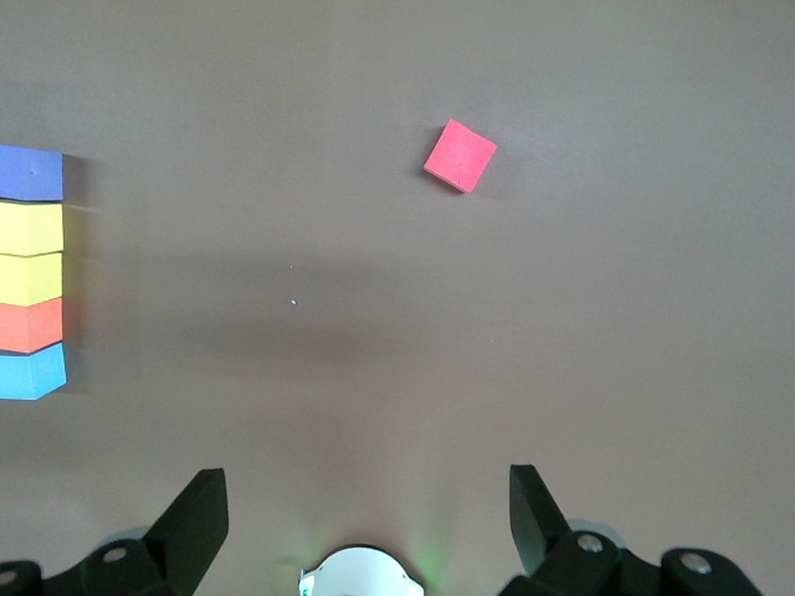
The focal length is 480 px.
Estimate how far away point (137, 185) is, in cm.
61.0
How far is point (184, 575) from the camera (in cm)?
12.1
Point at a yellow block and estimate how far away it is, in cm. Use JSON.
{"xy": [29, 278], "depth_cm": 58.0}
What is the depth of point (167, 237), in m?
0.62
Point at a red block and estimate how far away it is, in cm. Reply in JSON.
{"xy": [29, 328], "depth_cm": 59.1}
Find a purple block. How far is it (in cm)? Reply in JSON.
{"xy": [31, 173], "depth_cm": 56.1}
